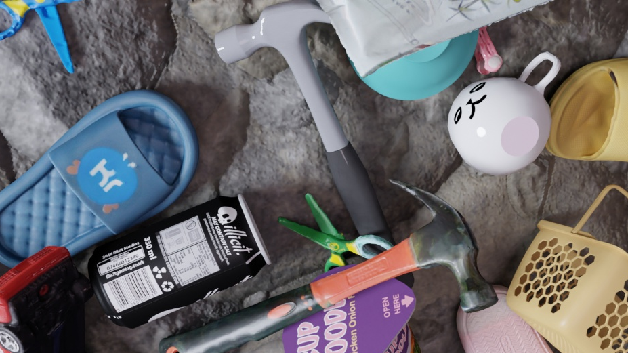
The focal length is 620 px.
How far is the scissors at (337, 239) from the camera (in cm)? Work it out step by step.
Edges: (304, 196), (391, 247)
True size parallel to the image plane ≈ 9.8 cm
Size in the image = √((391 - 304)² + (247 - 196)²) = 101 px
Distance from the camera = focal length · true size / size in the image = 620 · 9.8 / 101 = 60.2 cm
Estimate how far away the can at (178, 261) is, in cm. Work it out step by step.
Edges: (96, 295), (258, 228)
True size parallel to the image plane ≈ 15.9 cm
Size in the image = √((258 - 96)² + (295 - 228)²) = 175 px
Distance from the camera = focal length · true size / size in the image = 620 · 15.9 / 175 = 56.3 cm
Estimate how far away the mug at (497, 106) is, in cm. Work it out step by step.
Edges: (555, 56), (466, 163)
True size parallel to the image plane ≈ 12.9 cm
Size in the image = √((555 - 466)² + (163 - 56)²) = 139 px
Distance from the camera = focal length · true size / size in the image = 620 · 12.9 / 139 = 57.5 cm
